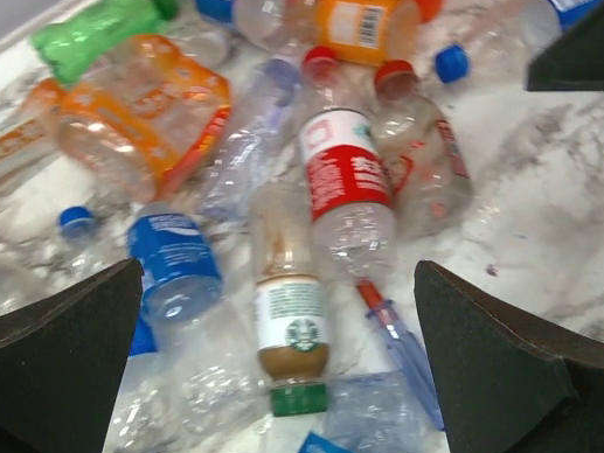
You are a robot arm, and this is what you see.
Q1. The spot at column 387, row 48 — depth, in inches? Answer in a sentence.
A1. Along the camera's viewing axis, the spot at column 387, row 48 is 15.5 inches out.

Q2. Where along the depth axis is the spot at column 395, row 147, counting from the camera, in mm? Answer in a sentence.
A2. Measured from the camera, the spot at column 395, row 147 is 370 millimeters away.

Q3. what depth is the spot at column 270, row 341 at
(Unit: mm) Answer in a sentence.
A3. In this image, the depth of the spot at column 270, row 341 is roughly 317 millimeters.

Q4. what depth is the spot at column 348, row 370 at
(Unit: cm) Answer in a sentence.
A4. From where the picture was taken, the spot at column 348, row 370 is about 34.9 centimeters away.

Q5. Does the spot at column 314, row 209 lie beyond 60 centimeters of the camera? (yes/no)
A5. no

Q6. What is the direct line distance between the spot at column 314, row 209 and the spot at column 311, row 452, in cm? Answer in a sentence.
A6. Going straight from the spot at column 314, row 209 to the spot at column 311, row 452 covers 16.0 centimeters.

